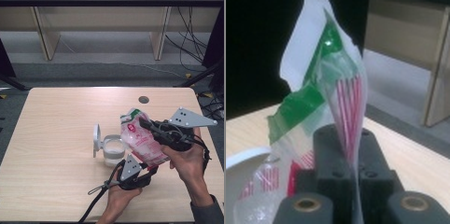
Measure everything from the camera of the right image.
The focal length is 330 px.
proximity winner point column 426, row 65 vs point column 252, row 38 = point column 252, row 38
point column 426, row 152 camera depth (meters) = 0.58
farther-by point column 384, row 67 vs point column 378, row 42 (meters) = 0.80
